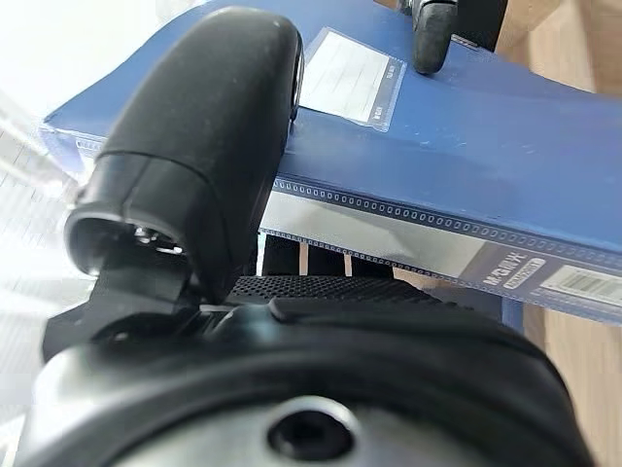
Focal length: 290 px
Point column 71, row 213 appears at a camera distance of 0.054 metres.
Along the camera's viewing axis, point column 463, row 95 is 0.145 metres out.
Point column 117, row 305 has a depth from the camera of 0.053 metres.
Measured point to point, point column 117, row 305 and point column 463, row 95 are 0.167 metres apart.
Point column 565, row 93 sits 0.154 metres from the camera.
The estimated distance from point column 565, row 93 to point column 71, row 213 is 0.220 metres.
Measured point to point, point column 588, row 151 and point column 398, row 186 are 0.097 metres apart.
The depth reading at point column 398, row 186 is 0.102 metres.
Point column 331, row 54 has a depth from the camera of 0.153 metres.
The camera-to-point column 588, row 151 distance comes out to 0.127 metres.
